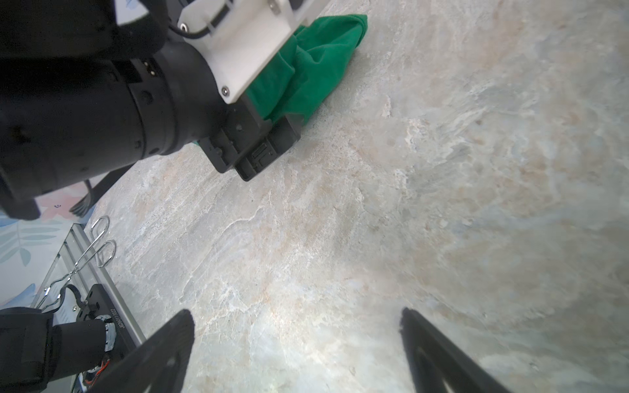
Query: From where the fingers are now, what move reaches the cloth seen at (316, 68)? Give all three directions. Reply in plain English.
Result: Head 21 millimeters right, 95 millimeters up and 217 millimeters forward.
